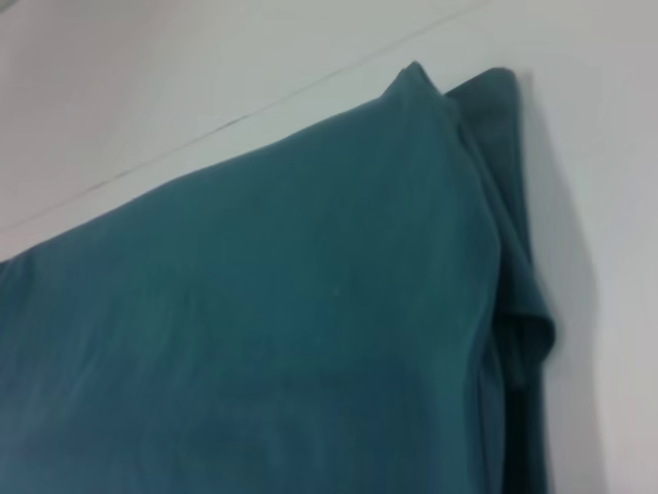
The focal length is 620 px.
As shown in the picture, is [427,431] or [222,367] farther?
[222,367]

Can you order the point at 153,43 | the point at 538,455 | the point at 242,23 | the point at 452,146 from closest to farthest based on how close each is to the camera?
the point at 538,455 < the point at 452,146 < the point at 242,23 < the point at 153,43

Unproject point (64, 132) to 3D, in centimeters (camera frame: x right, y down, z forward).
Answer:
(-26.5, -11.5, 61.6)

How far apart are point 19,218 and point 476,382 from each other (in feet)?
1.57

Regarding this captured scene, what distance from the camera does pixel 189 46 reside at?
56.1 cm

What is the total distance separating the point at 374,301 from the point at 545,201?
8.4 cm

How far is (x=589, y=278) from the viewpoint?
0.23 m

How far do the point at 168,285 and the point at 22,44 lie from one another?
0.69m

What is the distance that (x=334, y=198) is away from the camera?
329 millimetres

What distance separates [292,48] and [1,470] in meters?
0.34

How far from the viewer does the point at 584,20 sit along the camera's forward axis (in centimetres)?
30.9

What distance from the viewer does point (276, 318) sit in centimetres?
30.7

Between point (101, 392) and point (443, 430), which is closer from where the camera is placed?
point (443, 430)

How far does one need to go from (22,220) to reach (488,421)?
18.92 inches

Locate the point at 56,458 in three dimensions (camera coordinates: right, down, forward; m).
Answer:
(-0.155, 0.116, 0.349)

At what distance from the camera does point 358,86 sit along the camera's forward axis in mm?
385

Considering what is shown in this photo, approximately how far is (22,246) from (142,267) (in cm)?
18.8

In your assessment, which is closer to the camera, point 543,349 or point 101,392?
point 543,349

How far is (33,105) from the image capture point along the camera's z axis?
2.342ft

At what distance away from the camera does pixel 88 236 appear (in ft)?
1.54

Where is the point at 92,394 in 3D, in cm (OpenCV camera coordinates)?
(-14.0, 8.4, 36.2)

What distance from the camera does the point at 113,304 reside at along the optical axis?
1.316 feet

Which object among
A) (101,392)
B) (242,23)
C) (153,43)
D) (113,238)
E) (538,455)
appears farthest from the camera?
(153,43)
